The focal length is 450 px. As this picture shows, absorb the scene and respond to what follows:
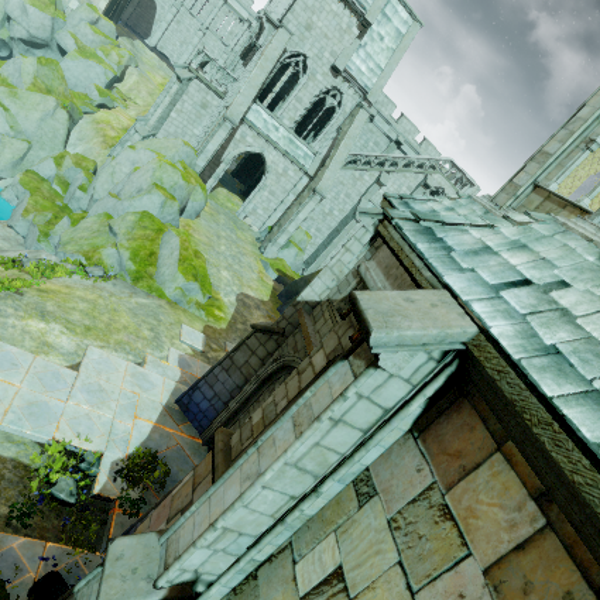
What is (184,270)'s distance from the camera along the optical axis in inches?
756

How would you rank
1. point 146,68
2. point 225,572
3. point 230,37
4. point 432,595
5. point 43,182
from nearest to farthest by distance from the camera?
point 432,595 → point 225,572 → point 43,182 → point 146,68 → point 230,37

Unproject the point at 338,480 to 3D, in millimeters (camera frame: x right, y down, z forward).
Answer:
(404, 1841, 4549)

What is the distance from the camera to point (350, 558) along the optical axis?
13.5 ft

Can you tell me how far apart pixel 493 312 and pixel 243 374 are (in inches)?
379

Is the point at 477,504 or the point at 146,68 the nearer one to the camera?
the point at 477,504

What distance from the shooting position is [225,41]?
6053 cm

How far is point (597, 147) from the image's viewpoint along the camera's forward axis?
8448 millimetres

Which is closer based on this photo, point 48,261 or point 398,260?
point 398,260

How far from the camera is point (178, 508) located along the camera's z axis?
726 centimetres

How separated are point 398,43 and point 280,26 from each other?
28.7ft

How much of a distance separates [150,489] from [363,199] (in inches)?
1141

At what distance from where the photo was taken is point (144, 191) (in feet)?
74.2

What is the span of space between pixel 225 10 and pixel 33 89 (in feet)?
120

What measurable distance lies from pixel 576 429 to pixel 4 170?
3633 cm

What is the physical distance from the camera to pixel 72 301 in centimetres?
1497

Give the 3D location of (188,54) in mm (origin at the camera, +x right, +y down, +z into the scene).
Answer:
(-13960, -31424, 59997)

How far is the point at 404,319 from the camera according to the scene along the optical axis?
12.6 feet

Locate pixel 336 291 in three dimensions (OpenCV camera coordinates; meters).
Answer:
(0.97, -0.20, 11.31)

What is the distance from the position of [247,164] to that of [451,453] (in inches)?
1665

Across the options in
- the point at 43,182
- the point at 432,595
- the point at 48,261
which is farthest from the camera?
the point at 43,182

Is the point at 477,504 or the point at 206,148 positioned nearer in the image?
the point at 477,504

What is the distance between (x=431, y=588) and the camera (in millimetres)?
3356
